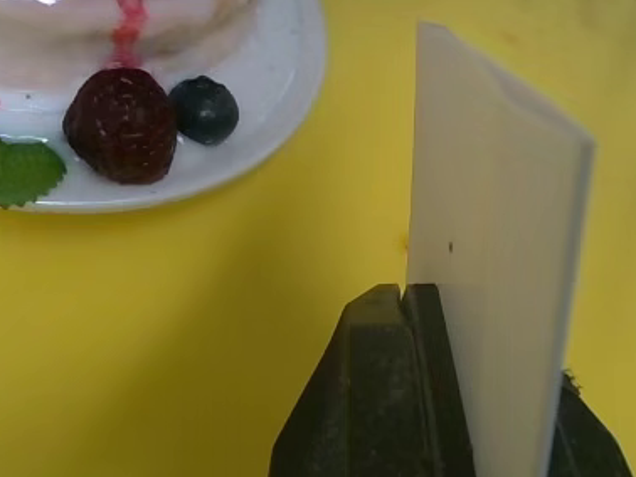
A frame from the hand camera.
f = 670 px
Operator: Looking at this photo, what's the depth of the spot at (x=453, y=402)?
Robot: Approximately 7 cm
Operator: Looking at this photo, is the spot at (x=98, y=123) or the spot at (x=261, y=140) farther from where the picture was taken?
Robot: The spot at (x=261, y=140)
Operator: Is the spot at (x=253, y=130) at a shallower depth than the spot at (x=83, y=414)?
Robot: Nope
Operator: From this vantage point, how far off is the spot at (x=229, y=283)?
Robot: Approximately 13 cm
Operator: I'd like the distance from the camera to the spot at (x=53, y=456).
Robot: Approximately 10 cm
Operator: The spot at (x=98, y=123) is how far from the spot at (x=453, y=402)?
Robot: Approximately 8 cm
